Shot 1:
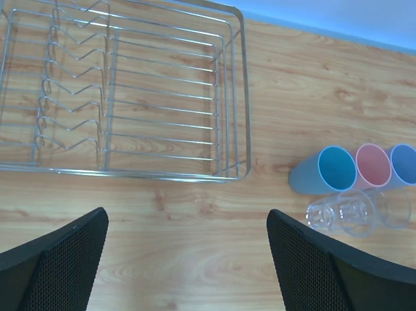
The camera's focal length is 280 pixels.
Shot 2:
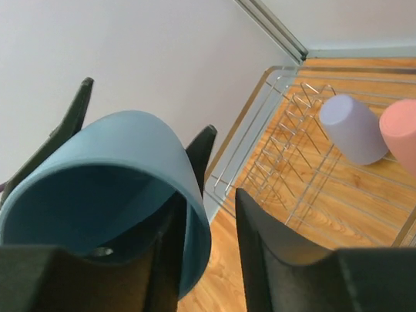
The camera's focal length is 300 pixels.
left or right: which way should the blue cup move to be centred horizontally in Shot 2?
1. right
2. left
1.

